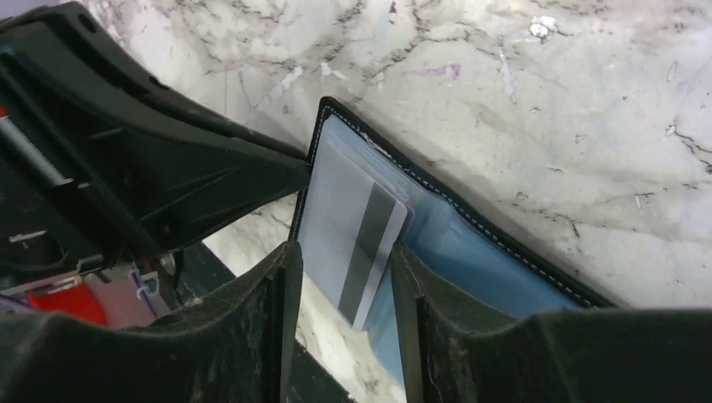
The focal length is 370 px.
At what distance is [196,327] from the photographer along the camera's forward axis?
66 millimetres

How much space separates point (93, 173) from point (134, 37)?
0.252 meters

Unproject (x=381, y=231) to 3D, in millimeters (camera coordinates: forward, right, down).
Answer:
(161, 10, 12)

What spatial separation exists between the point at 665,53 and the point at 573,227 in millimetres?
56

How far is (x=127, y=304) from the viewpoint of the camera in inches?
20.41

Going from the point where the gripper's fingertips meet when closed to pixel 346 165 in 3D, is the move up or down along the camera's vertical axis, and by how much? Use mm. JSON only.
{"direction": "up", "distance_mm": 36}

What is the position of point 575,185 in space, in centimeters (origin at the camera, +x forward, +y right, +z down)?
(12.0, 7.2, -0.6)

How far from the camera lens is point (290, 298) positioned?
13.2cm

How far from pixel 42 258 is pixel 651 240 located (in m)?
0.243

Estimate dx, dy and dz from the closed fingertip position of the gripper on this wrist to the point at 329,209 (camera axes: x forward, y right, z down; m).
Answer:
(0.032, -0.009, -0.016)

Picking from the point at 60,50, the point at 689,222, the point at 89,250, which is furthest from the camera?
the point at 89,250

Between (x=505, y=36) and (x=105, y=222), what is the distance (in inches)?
6.97

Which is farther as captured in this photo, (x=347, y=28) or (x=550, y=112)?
(x=347, y=28)

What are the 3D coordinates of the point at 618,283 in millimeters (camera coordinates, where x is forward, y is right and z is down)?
(118, 85, 26)

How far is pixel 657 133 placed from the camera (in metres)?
0.104

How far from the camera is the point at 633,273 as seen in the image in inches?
4.50

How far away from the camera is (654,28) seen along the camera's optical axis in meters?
0.100

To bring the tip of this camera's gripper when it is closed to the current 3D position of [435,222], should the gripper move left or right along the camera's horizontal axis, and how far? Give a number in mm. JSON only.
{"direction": "right", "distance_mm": 36}

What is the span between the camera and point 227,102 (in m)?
0.246

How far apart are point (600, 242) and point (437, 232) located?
0.183 feet

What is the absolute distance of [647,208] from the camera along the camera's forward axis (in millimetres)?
109

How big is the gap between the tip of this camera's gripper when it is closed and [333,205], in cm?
3.5

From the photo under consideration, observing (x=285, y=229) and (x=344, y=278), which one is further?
(x=285, y=229)

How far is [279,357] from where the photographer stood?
116mm

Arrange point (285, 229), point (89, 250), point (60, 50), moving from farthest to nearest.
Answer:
point (285, 229) → point (89, 250) → point (60, 50)

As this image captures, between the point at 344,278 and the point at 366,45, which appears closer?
the point at 366,45

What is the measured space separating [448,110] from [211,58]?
18.4 cm
